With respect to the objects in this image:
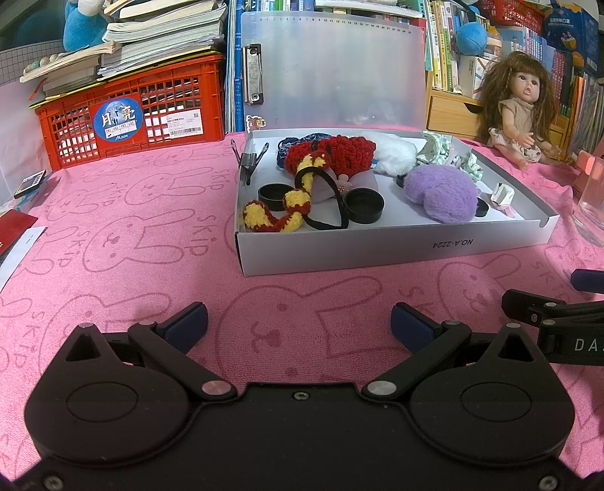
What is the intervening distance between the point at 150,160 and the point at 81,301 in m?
0.280

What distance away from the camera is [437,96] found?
44.8 centimetres

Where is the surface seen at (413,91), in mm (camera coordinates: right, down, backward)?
(202, -262, -428)

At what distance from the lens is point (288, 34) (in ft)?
1.169

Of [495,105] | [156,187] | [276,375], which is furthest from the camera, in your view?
[495,105]

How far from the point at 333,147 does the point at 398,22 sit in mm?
334

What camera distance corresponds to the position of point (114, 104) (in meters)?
0.359

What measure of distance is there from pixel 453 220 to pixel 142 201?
0.305 metres

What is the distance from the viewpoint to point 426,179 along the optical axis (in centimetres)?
23.6

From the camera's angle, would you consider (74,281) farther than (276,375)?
Yes

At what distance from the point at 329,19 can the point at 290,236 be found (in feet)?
1.314

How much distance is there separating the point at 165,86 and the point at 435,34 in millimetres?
536

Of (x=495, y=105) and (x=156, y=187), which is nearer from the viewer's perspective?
(x=156, y=187)

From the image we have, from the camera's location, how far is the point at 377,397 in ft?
0.185

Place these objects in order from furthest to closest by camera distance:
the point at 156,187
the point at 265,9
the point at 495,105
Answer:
the point at 495,105 > the point at 265,9 > the point at 156,187

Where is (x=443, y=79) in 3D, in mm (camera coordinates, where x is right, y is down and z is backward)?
(310, -344, -485)

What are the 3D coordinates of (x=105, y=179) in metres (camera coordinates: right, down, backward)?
(-0.279, -0.084, -0.324)

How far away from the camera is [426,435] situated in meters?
0.041

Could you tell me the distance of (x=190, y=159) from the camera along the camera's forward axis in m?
0.361

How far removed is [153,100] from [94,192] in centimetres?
18.8

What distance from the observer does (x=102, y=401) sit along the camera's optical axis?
1.75 inches

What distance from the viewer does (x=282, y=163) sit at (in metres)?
0.301

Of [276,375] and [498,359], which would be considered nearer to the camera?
[498,359]
